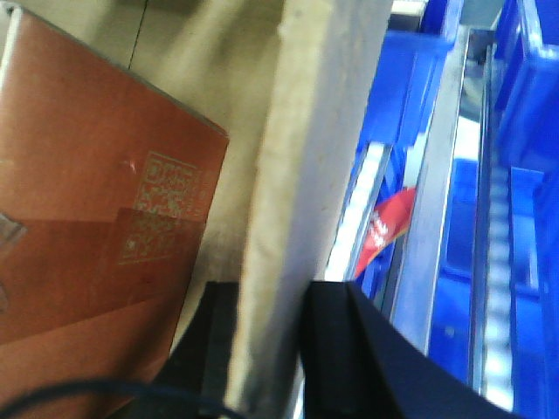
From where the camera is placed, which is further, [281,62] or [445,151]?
[445,151]

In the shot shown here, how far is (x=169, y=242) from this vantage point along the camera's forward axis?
0.22 metres

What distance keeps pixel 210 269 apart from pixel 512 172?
0.51m

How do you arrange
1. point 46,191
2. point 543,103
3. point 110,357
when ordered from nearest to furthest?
1. point 46,191
2. point 110,357
3. point 543,103

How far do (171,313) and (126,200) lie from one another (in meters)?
0.09

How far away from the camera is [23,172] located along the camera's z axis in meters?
0.13

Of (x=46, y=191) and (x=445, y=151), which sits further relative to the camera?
(x=445, y=151)

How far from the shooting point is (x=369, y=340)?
0.08 metres

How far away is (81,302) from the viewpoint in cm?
16.8

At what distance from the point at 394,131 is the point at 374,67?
0.43m

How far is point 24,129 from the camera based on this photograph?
124mm

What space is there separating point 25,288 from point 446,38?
45.2cm

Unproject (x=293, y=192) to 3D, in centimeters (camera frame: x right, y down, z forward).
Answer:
(0.2, 0.0, 6.9)

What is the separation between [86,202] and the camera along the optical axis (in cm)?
15.6

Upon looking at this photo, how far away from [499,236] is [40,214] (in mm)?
534

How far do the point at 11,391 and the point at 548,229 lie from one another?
0.53 m

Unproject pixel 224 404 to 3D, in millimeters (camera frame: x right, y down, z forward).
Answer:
(-9, 35, 73)

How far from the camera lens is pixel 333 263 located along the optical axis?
19.87 inches

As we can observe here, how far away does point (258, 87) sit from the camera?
0.914ft

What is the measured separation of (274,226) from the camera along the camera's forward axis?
70mm

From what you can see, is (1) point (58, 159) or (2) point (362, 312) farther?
(1) point (58, 159)

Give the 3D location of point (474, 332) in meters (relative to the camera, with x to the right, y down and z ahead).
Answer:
(0.198, 0.140, 0.442)

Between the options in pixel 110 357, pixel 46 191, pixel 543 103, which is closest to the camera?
pixel 46 191
